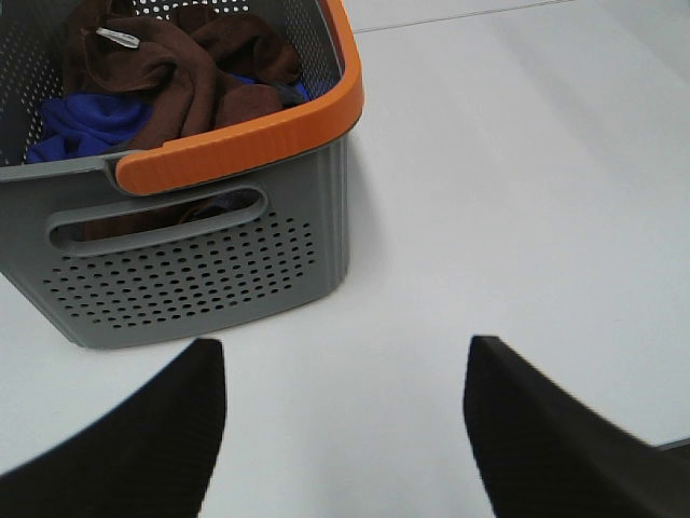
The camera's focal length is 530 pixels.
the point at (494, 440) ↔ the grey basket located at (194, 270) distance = 27.4 centimetres.
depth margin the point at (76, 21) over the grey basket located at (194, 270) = 17.0 centimetres.
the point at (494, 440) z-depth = 10.2 centimetres.
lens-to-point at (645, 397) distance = 37.4 centimetres.
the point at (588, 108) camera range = 59.0 centimetres.
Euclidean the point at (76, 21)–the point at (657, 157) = 58.3 centimetres.
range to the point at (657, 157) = 53.4 centimetres.
